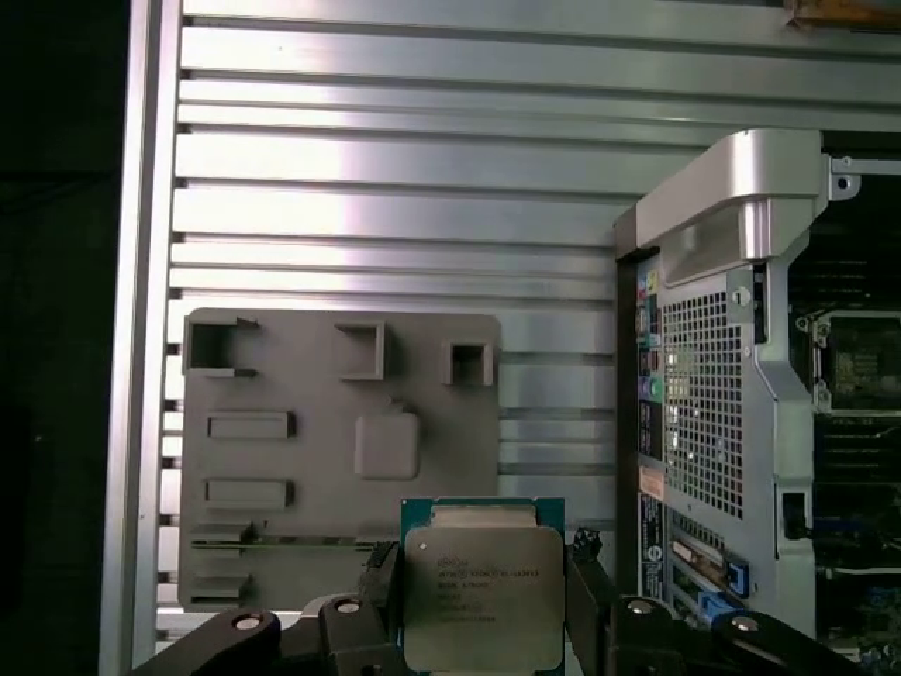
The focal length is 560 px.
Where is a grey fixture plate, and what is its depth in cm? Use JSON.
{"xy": [339, 438], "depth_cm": 38.7}
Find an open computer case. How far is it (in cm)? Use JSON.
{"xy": [704, 382], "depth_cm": 29.6}
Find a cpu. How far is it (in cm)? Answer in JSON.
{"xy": [482, 589], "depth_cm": 14.8}
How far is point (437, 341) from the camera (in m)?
0.394
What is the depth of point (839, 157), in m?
0.242
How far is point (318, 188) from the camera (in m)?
0.402
